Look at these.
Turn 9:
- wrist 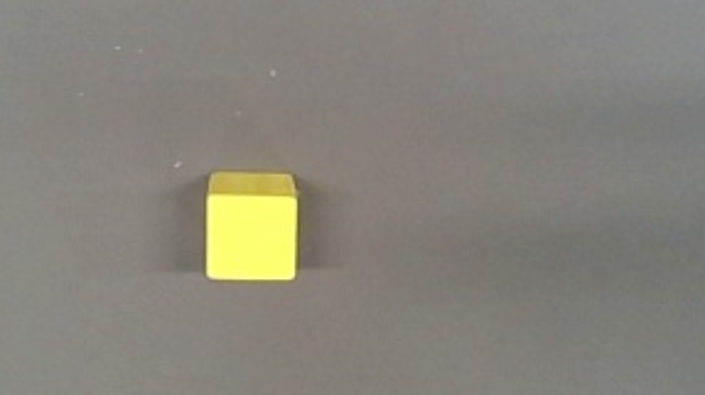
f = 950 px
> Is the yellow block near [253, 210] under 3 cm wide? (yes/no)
No.
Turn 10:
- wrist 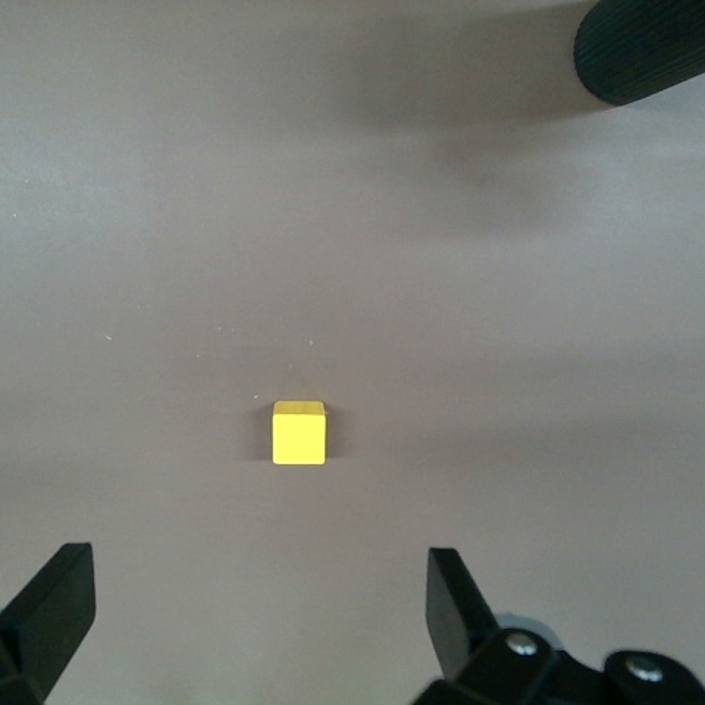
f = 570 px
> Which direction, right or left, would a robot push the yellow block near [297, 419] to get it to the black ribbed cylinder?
Right.
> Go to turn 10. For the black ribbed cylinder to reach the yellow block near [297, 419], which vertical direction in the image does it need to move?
Down.
